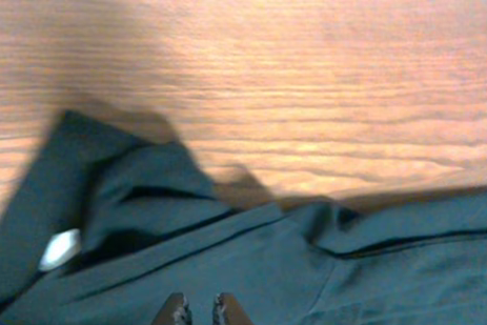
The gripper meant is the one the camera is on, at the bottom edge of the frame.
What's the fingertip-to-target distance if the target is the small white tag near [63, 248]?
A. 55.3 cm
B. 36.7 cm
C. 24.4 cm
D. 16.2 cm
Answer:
D. 16.2 cm
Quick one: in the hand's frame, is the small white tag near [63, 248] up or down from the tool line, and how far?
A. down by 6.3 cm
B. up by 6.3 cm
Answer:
A. down by 6.3 cm
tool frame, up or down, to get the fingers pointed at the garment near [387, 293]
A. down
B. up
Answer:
A. down
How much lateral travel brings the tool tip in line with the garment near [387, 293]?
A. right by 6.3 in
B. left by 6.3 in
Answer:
A. right by 6.3 in
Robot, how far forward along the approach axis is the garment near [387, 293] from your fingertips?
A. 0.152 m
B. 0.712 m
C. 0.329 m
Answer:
A. 0.152 m
